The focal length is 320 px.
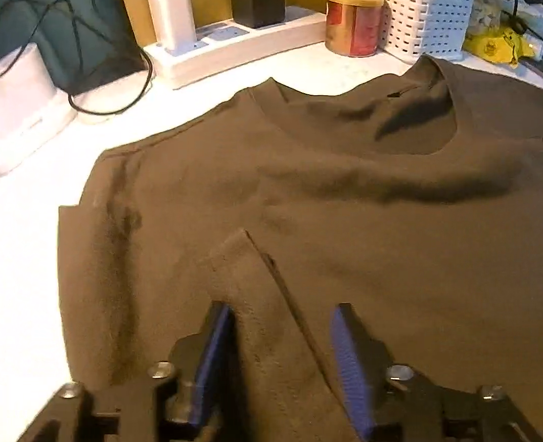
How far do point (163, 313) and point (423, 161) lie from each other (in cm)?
16.2

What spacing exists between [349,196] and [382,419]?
0.116 m

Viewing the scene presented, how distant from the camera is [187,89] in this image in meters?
0.242

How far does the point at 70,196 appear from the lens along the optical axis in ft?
0.576

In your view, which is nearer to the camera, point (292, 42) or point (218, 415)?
point (218, 415)

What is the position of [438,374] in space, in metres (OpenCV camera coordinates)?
(0.070, 0.064, 0.107)

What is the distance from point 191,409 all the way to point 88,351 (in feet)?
0.247

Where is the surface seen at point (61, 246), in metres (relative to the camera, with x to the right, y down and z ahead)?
(-0.111, 0.012, 0.138)

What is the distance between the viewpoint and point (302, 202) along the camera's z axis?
6.23 inches

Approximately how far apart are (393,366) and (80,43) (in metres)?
0.348

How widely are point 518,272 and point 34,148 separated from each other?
356 mm

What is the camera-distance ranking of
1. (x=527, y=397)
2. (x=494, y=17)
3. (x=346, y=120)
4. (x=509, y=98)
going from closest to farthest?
(x=527, y=397), (x=346, y=120), (x=509, y=98), (x=494, y=17)

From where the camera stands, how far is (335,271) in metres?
0.137

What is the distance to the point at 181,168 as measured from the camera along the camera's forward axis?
17.4 centimetres

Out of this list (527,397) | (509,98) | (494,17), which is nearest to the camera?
(527,397)

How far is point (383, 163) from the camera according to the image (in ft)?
0.545

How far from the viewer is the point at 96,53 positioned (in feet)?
0.816

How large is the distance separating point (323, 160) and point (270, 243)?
0.057 metres

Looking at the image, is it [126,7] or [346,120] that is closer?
[346,120]

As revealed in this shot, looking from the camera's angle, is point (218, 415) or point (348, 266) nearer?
point (218, 415)

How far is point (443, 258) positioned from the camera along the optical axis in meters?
0.138

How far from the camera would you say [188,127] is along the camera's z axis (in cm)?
19.8

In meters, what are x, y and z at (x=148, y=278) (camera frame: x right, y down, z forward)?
(-0.058, 0.027, 0.139)
